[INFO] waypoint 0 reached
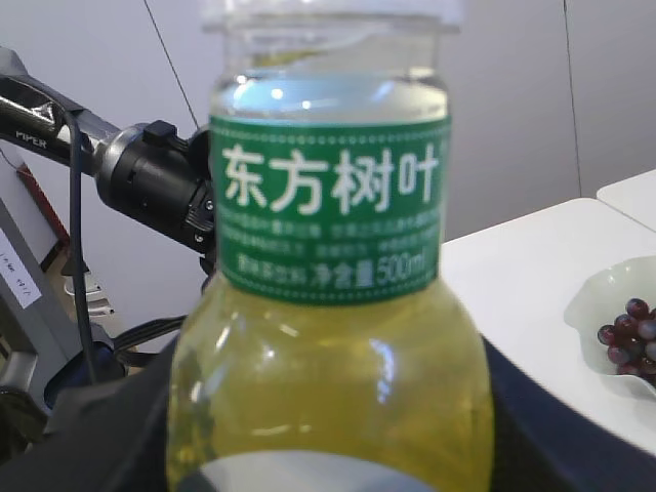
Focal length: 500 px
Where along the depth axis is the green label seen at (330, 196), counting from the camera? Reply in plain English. Maybe 7.0 centimeters.
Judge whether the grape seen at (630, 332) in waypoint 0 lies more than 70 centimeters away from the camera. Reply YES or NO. NO
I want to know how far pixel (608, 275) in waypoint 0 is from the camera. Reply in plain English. About 57.8 centimeters from the camera.
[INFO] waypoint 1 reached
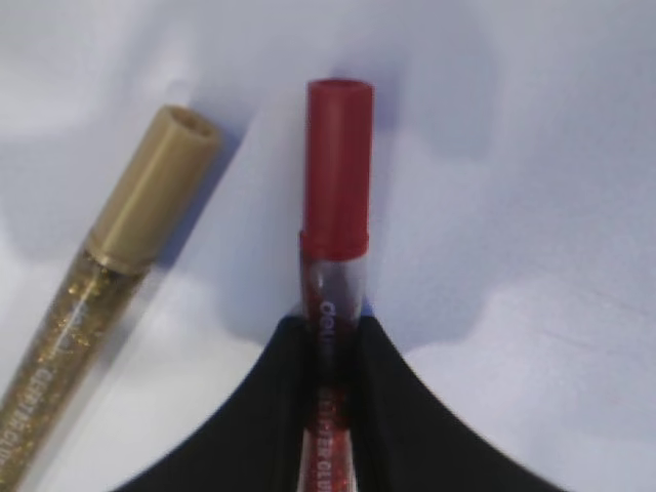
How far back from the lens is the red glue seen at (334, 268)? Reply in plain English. Its depth is about 9.7 centimeters.
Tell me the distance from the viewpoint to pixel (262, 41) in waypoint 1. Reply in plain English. The camera is 9.3 centimeters from pixel (262, 41) in waypoint 1.
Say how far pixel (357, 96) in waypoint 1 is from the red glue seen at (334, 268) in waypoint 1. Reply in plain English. Looks like 3.2 centimeters.
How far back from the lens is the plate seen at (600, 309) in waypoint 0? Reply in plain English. 56.0 centimeters.
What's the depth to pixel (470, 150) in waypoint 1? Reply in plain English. Approximately 10.1 centimeters.
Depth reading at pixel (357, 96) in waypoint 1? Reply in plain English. Somewhere near 8.6 centimeters.
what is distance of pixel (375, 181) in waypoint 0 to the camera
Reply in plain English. 7.0 centimeters.
